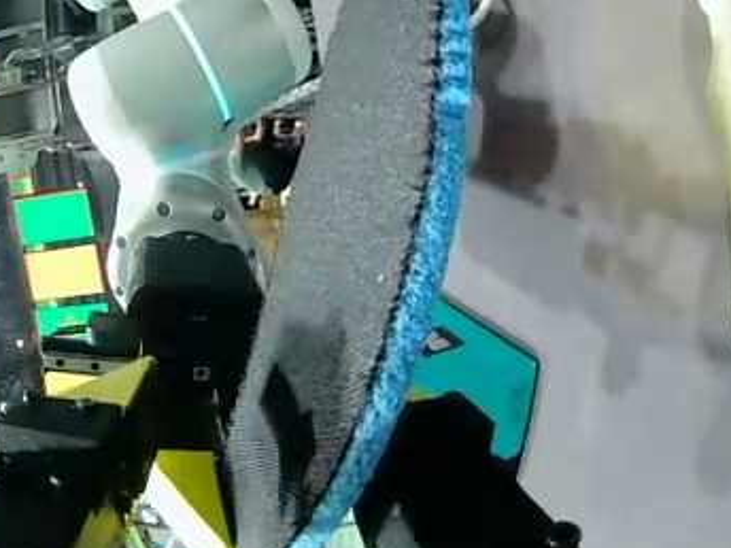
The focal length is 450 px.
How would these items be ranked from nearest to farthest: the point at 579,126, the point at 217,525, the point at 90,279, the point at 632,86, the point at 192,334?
the point at 217,525
the point at 192,334
the point at 632,86
the point at 579,126
the point at 90,279

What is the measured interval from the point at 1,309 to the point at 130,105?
6956 millimetres

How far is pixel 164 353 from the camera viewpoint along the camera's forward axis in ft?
0.548

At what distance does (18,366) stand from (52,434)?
7.518m

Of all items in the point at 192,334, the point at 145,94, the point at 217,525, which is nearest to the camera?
the point at 217,525

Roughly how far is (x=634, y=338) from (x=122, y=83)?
1.391ft

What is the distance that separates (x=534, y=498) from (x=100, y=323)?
0.503 meters

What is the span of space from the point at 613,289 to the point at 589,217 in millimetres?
63

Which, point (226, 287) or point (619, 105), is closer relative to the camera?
point (226, 287)

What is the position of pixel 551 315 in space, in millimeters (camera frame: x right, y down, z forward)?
(185, 46, 418)

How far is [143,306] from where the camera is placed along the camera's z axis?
16.9 centimetres

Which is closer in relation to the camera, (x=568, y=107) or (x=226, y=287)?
(x=226, y=287)

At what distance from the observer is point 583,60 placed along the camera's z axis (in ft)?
0.999

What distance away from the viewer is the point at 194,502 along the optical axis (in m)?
0.099

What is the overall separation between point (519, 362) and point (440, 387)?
93mm

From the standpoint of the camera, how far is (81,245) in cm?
548.3

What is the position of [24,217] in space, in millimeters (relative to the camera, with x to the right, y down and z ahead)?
(-4780, -648, 5010)

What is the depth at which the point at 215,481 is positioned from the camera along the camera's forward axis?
0.353ft

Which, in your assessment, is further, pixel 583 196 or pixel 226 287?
pixel 583 196

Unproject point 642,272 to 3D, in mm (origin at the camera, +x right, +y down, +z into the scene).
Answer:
(221, 9, 306)

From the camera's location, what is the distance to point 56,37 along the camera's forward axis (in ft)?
5.529

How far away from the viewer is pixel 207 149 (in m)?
0.276

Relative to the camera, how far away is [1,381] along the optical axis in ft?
15.908
